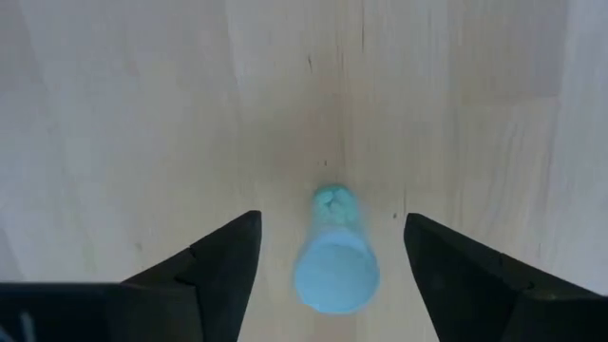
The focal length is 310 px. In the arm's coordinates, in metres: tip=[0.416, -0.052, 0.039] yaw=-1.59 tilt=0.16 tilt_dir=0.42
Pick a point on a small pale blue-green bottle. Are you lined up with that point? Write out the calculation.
Small pale blue-green bottle: at (334, 252)
Going straight down, the gripper lands at: (335, 227)
Offset right in the picture ≈ -0.001 m
Offset up in the picture ≈ 0.001 m
Picture right, in the arm's axes = (cos(yaw), sin(yaw)) = (cos(-1.59), sin(-1.59)) = (-0.019, -1.000)
Picture up, in the arm's axes = (-sin(yaw), cos(yaw)) = (1.000, -0.019)
Move = offset right × picture right + offset up × picture up = -0.001 × (-0.019, -1.000) + 0.001 × (1.000, -0.019) = (0.001, 0.001) m
Goal = tip + move = (0.416, -0.052) + (0.001, 0.001) = (0.417, -0.051) m
Distance to move = √(0.001² + 0.001²) = 0.001 m
Lined up (within 0.02 m)? 0.001 < 0.02, so yes
